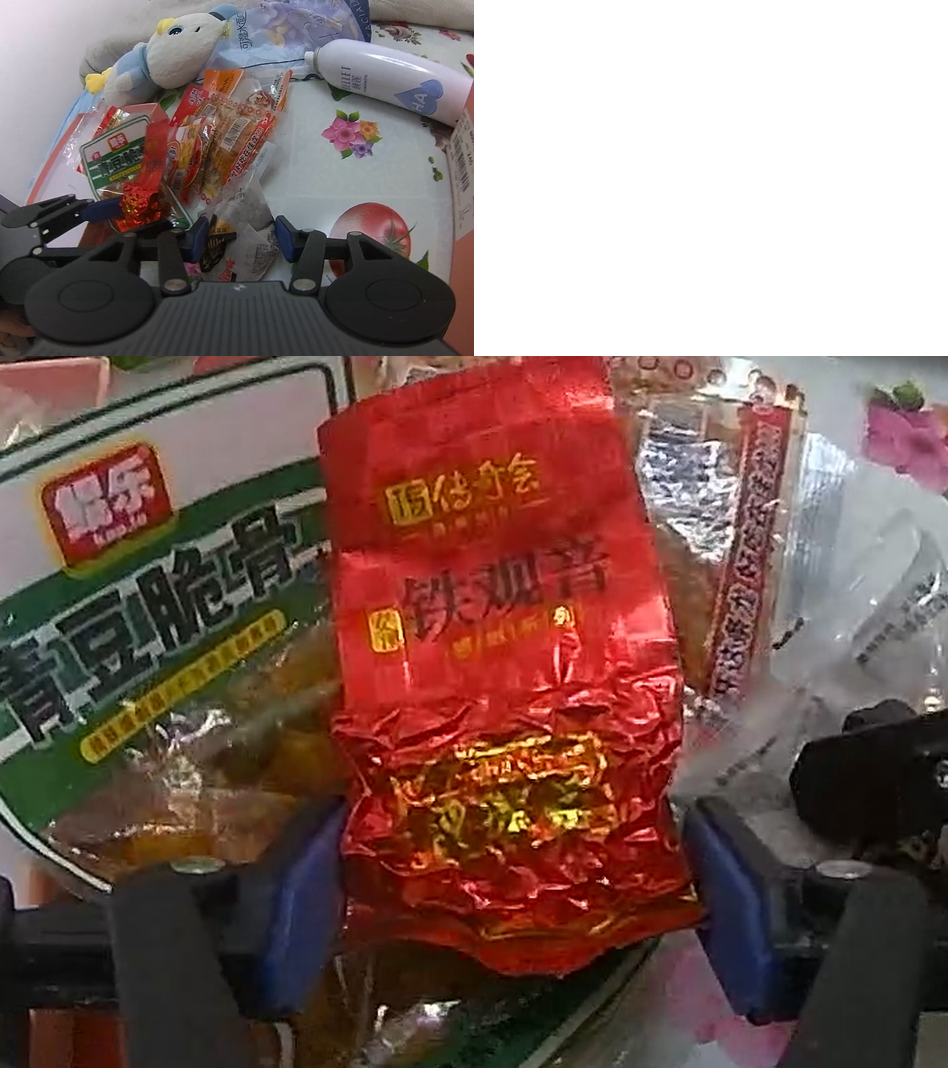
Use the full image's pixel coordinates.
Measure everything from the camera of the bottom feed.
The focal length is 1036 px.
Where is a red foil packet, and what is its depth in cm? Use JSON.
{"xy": [506, 637], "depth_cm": 15.3}
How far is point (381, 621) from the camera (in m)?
0.16
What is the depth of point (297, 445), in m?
0.18
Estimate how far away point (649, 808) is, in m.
0.14
